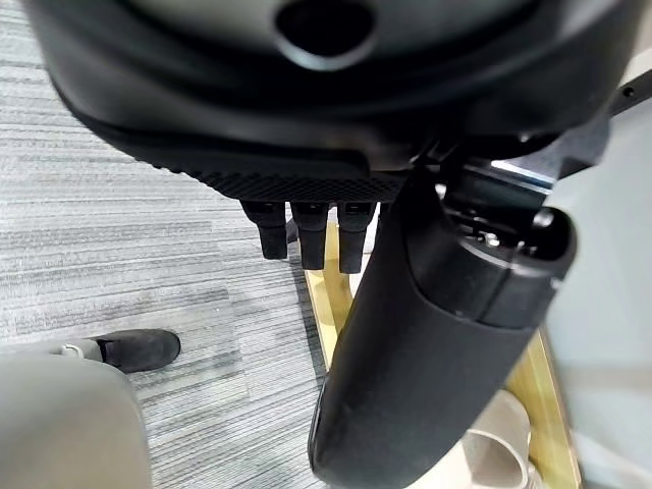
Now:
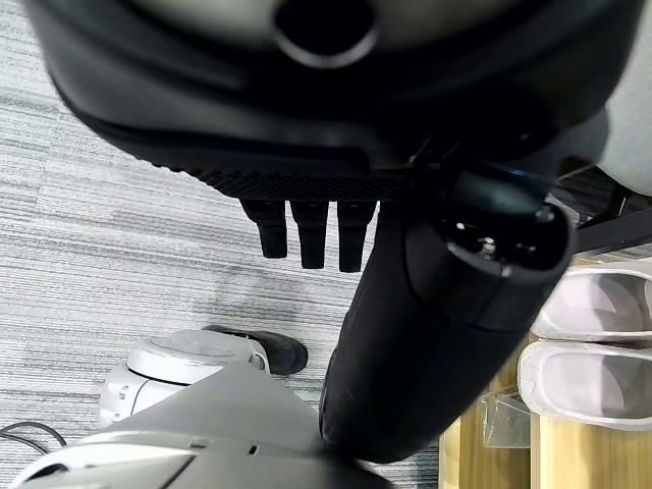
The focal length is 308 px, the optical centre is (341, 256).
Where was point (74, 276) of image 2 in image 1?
out of view
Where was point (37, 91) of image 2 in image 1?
out of view
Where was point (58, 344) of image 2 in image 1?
out of view
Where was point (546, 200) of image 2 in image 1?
on the gripper
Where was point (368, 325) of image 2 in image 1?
on the gripper
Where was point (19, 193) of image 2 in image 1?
out of view
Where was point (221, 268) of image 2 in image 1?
[39, 277]
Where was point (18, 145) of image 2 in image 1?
out of view
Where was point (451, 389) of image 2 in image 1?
on the gripper
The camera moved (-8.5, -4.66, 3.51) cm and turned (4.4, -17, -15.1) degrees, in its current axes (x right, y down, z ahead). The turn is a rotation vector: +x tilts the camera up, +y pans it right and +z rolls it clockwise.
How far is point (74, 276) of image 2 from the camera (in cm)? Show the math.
Same point in image 1: out of view, so can't triangulate
Depth ≈ 45.7 cm
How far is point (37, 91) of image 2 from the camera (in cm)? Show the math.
Same point in image 1: out of view, so can't triangulate
Depth ≈ 46.6 cm
